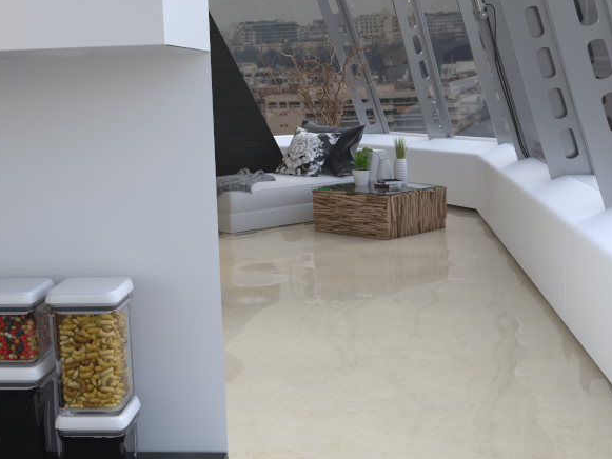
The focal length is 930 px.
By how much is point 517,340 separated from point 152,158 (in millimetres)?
4026

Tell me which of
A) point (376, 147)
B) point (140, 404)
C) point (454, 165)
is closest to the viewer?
point (140, 404)

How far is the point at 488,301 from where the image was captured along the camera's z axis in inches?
240

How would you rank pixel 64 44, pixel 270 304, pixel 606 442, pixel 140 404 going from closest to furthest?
pixel 64 44
pixel 140 404
pixel 606 442
pixel 270 304

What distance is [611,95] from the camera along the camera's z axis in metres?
5.62

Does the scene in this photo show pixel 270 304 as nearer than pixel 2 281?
No

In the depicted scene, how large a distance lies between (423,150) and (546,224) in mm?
4858

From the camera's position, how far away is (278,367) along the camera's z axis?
4824 mm

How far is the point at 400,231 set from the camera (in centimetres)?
857

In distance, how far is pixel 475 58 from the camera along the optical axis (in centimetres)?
961

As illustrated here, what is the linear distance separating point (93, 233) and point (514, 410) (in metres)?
3.00

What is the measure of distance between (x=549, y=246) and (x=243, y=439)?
8.80 ft

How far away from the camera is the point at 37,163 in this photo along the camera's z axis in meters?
1.52

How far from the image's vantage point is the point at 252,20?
38.6 ft

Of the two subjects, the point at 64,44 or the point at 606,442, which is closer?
the point at 64,44

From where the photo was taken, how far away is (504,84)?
8.14 metres

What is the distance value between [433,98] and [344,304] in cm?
545

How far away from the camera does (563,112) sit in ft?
22.0

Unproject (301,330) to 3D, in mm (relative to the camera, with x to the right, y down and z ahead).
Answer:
(-26, 597, 5538)

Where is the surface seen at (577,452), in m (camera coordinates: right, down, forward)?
(1.06, 0.87, 3.67)

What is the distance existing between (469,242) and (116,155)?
695 cm

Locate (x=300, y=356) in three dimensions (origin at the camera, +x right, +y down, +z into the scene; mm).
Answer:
(-29, 681, 5013)

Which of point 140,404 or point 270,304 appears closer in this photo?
point 140,404
